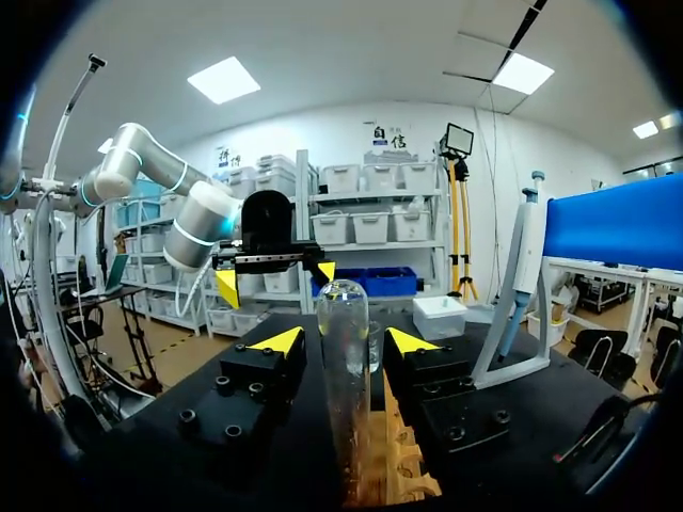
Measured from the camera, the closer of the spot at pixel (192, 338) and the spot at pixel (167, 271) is the spot at pixel (192, 338).
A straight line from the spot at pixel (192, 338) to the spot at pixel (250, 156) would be 7.4 ft long.
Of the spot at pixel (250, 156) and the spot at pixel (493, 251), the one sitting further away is the spot at pixel (250, 156).
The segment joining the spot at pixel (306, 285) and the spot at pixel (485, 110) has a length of 9.8 ft.
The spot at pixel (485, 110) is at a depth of 6.8 ft.
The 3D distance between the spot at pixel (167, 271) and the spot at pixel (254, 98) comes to 8.2 ft.
